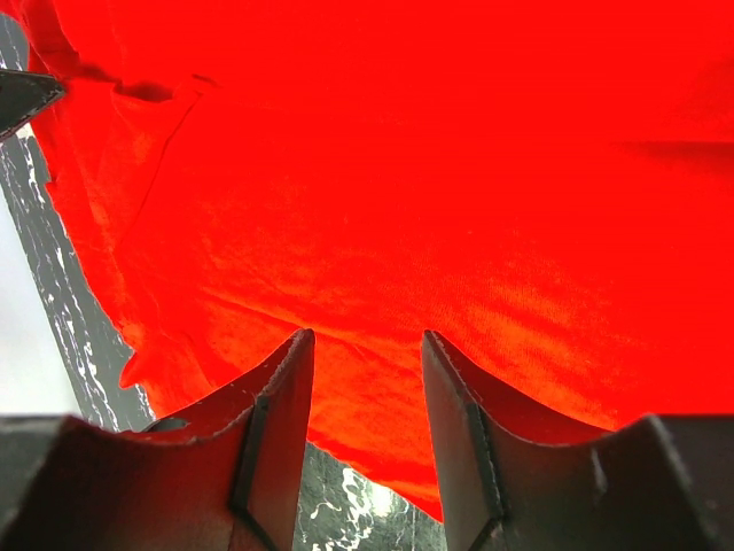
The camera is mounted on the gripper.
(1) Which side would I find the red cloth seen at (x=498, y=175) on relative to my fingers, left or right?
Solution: right
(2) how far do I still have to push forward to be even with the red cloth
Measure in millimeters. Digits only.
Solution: 82
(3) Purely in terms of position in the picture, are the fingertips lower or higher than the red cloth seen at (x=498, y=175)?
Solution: lower
